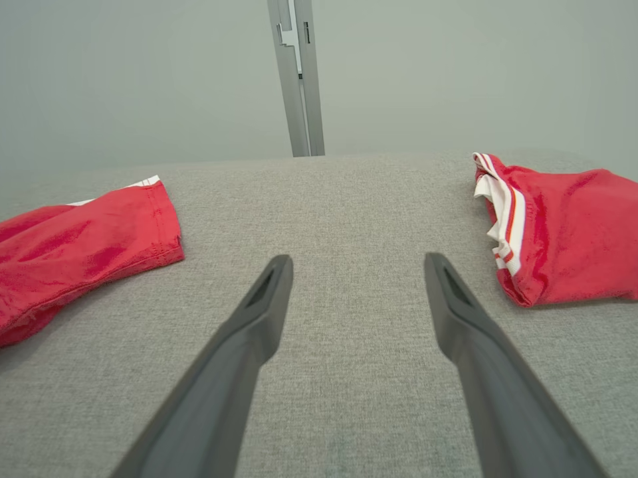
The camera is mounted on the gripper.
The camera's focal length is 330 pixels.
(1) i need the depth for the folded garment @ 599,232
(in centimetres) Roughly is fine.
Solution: I'd estimate 21 cm.
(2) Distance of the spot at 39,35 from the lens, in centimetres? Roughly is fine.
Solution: 65 cm or so.
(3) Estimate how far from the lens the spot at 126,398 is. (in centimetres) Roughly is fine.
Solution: Estimated at 19 cm.
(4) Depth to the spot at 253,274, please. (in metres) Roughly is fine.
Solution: Roughly 0.25 m.
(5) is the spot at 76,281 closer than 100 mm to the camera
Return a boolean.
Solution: false
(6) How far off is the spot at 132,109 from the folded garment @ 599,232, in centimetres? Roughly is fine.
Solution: About 83 cm apart.
